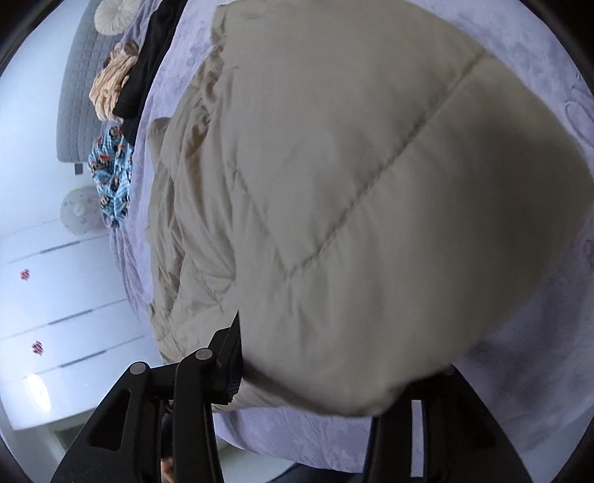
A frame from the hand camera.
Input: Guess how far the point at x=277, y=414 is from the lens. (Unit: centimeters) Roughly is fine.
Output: About 20 centimeters.
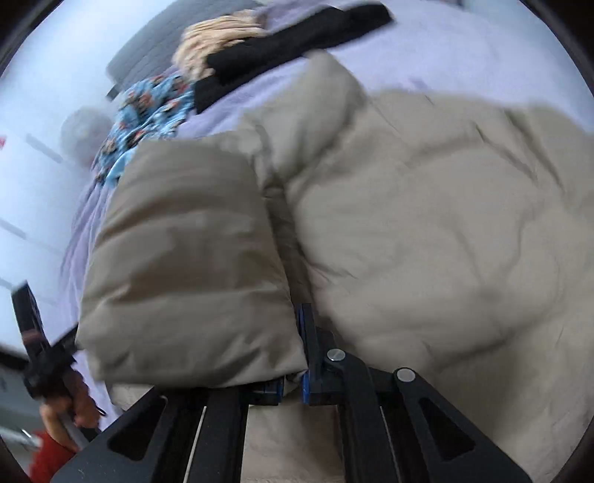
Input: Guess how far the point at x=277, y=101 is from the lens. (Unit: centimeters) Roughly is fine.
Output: About 18 centimeters.
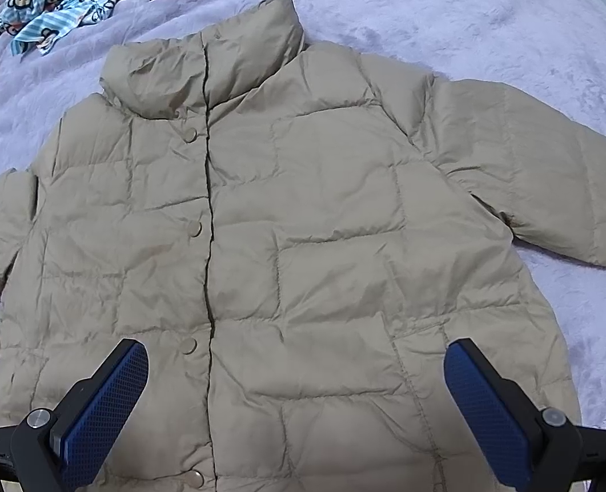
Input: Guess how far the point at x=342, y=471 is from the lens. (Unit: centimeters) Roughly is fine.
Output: About 19 centimeters.
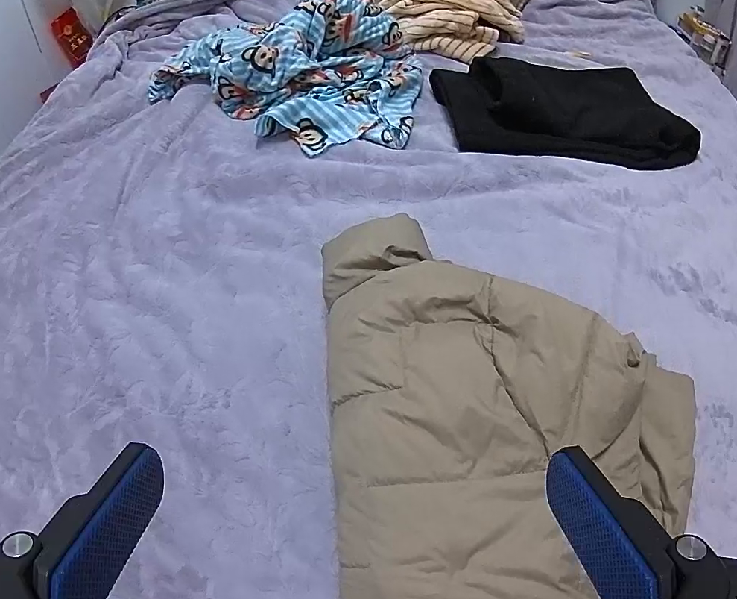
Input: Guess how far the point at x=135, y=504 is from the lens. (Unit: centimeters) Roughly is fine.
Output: About 9 centimeters.
